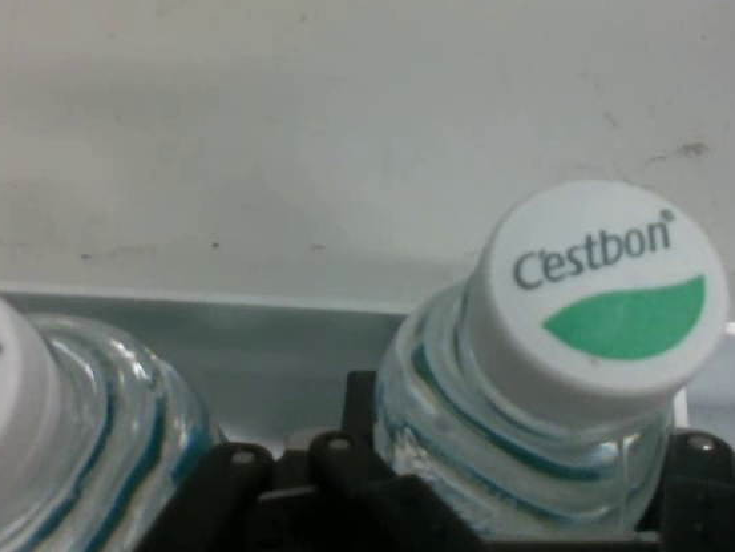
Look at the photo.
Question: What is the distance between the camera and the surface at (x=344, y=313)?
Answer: The camera is 22.0 cm from the surface at (x=344, y=313).

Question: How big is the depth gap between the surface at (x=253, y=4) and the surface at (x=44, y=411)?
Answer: The surface at (x=253, y=4) sits 24.4 cm further back.

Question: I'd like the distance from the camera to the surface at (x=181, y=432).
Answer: That's 14.7 cm.

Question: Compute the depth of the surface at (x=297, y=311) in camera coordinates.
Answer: I'd say 22.1 cm.

